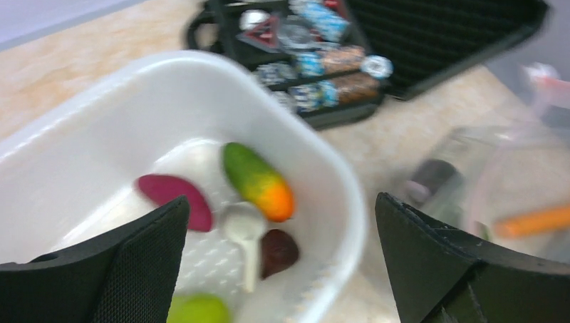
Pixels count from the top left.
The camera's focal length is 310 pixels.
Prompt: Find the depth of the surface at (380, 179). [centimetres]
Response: 46.4 cm

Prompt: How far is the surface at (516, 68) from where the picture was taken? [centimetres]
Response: 60.5 cm

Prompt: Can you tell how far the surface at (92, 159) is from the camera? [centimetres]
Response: 32.3 cm

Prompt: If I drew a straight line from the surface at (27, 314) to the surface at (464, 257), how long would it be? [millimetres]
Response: 95 mm

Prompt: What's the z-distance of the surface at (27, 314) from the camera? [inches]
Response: 2.2 in

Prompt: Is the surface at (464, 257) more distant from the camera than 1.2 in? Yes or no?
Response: yes

